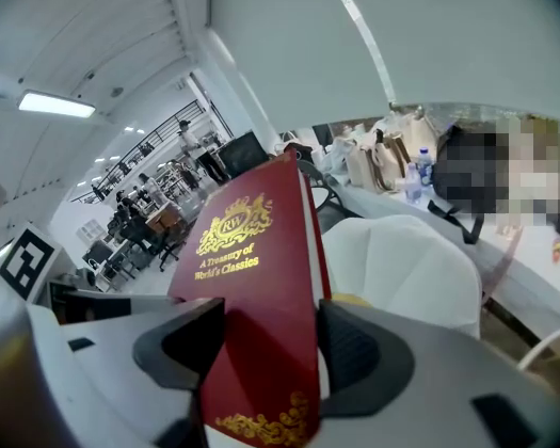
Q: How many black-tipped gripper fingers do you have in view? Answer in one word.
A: Two
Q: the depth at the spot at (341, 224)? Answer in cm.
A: 71.7 centimetres
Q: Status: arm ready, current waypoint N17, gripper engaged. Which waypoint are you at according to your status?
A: Waypoint N17
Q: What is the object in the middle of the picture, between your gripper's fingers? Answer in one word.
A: Book
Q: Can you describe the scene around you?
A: My gripper is holding a dark red item with gold decoration in a large, bright indoor workspace. There are desks, office chairs and equipment in the background on the left, with a railing above them. On the right is a pale surface with bags, bottles and other belongings on it.
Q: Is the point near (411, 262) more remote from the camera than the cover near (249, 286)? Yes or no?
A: yes
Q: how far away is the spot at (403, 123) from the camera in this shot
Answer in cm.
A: 79.4 centimetres
